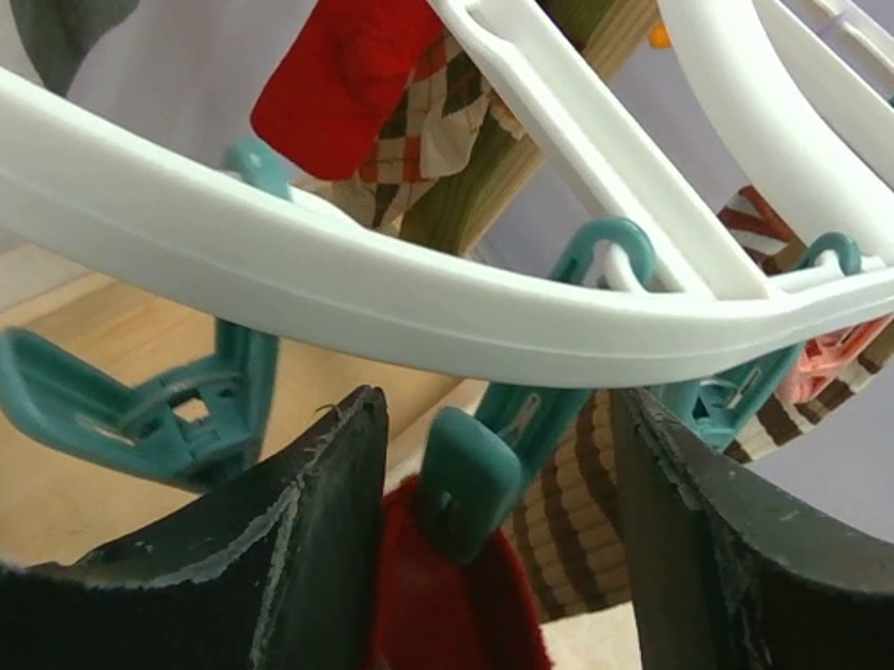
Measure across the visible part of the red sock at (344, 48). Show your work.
True size ≈ 6.7 cm
Opposite edges: (303, 29), (409, 79)
Size in the image = √((409 - 303)² + (79 - 29)²) = 117 px
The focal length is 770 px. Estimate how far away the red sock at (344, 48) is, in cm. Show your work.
Distance = focal length · true size / size in the image = 770 · 6.7 / 117 = 44.1 cm
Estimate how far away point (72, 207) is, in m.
0.072
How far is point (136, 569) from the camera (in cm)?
6.4
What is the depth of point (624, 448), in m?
0.133
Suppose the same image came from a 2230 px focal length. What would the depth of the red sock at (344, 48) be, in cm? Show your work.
Distance = focal length · true size / size in the image = 2230 · 6.7 / 117 = 127.7 cm
